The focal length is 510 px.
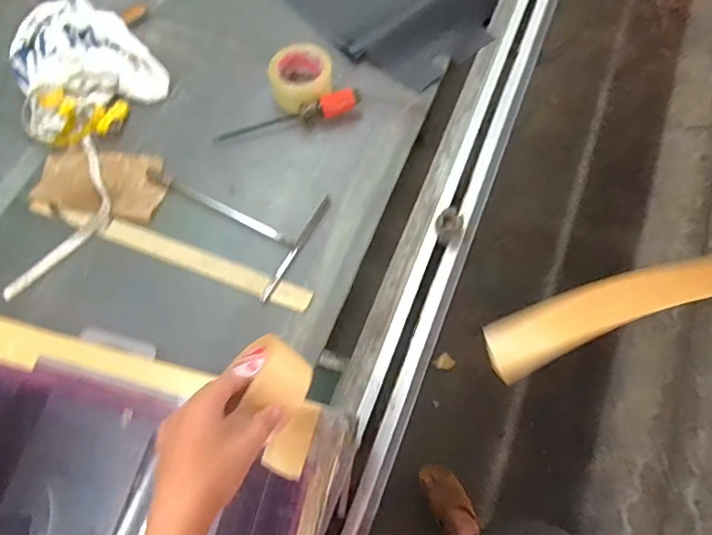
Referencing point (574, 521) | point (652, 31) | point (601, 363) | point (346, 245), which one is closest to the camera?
point (346, 245)

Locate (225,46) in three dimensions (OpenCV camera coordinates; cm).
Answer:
(-23.1, -39.1, 91.2)

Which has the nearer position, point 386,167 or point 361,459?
point 361,459

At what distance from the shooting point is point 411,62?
0.936 metres

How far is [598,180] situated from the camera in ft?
4.980

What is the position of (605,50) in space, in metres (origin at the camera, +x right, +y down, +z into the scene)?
(0.894, -0.778, 1.916)

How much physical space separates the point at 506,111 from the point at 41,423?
0.795 m

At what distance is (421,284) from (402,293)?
29 mm

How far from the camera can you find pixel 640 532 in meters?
1.220

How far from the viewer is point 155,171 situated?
0.805 metres

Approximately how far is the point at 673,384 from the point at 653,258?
1.166ft

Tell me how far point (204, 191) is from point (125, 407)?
0.346 m

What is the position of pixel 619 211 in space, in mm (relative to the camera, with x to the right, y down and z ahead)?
(757, -161, 1516)

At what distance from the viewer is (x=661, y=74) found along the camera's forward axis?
191.7cm

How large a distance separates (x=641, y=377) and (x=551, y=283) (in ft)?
1.288

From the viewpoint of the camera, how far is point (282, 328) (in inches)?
27.61

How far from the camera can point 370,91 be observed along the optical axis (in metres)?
0.882

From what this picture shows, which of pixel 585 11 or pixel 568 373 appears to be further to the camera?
pixel 585 11

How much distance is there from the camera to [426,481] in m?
1.303

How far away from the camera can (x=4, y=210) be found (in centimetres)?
78.8

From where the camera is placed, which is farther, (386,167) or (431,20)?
(431,20)

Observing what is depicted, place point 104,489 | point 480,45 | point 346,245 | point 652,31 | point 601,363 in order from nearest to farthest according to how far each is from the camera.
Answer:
point 104,489
point 346,245
point 480,45
point 601,363
point 652,31

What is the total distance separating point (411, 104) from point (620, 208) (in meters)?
0.927
